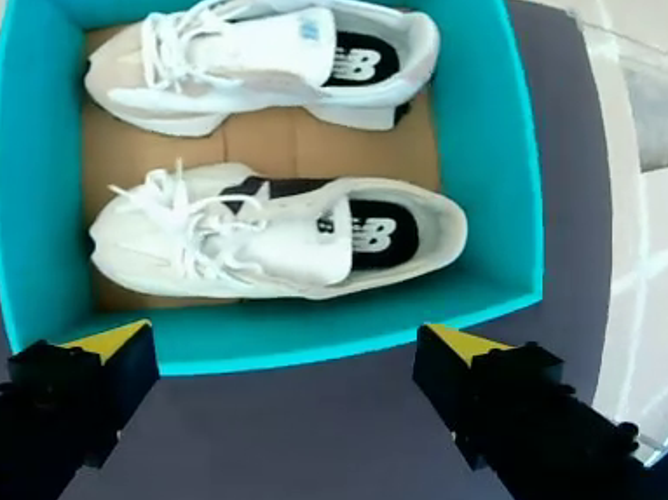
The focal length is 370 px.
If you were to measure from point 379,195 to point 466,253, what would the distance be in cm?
11.5

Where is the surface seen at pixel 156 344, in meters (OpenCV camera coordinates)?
(-0.118, 0.068, 0.224)

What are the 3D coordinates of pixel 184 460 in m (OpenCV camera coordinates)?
(-0.157, 0.246, 0.342)

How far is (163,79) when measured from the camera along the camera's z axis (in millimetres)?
217

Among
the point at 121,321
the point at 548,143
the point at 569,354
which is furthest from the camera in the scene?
the point at 569,354

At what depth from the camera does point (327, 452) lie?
37.4cm

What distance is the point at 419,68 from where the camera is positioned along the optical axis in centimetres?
22.9

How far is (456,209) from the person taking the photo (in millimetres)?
246

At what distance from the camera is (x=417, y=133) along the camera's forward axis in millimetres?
348

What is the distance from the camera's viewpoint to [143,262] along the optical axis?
242 millimetres

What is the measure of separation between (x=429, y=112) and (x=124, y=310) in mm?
360

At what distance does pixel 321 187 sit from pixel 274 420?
255 millimetres

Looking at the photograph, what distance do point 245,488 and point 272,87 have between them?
42.1 centimetres

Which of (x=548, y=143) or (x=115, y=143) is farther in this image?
(x=548, y=143)

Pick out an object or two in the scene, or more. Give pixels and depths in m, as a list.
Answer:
- shoebox (39, 168): 0.205 m

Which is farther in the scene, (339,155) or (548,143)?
(548,143)

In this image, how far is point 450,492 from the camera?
16.85 inches

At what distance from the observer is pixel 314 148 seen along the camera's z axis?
1.075 feet
